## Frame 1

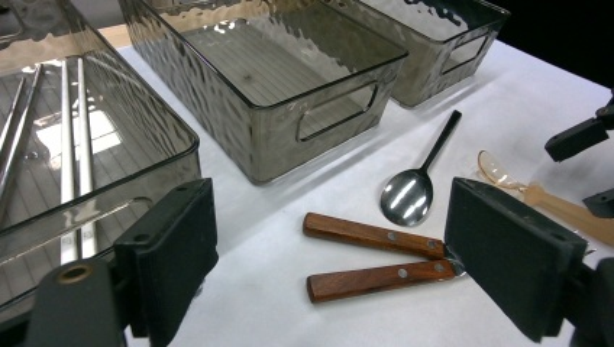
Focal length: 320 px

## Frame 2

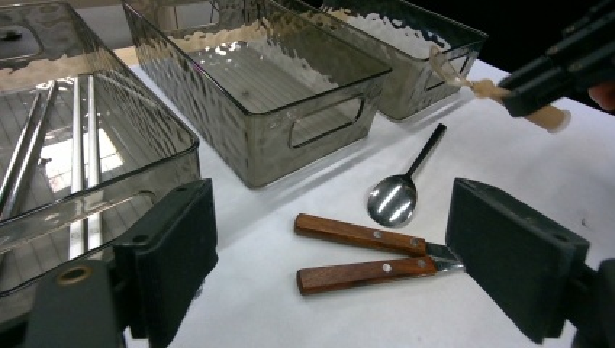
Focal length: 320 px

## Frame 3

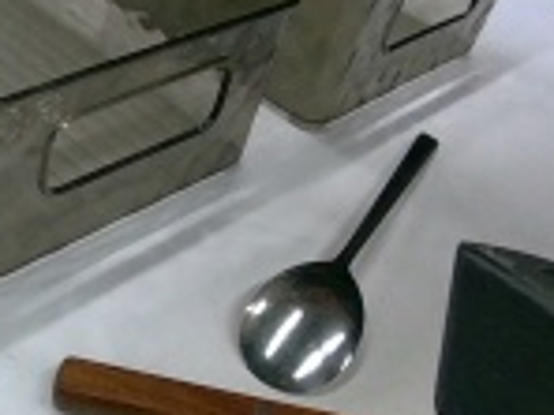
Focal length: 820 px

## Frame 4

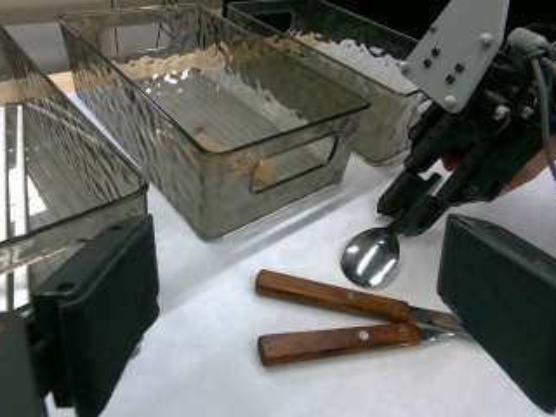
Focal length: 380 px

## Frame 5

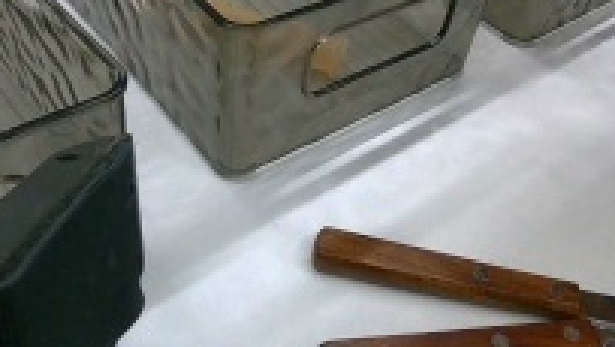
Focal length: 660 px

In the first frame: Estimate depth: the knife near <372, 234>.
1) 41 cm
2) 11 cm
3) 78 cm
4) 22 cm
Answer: 4) 22 cm
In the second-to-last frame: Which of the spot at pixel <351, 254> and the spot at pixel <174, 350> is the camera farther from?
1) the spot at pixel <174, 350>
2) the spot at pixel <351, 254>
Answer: 2) the spot at pixel <351, 254>
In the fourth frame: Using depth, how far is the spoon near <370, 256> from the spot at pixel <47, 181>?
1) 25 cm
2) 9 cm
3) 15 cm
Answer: 1) 25 cm
